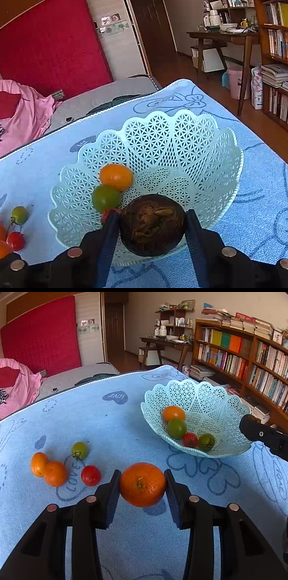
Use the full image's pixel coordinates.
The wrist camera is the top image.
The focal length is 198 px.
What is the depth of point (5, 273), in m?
0.055
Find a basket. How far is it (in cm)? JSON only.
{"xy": [217, 161], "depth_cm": 21.0}
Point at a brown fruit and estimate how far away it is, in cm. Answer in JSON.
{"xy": [152, 225], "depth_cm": 10.4}
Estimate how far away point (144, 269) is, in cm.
17.1
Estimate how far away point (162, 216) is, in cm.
10.7
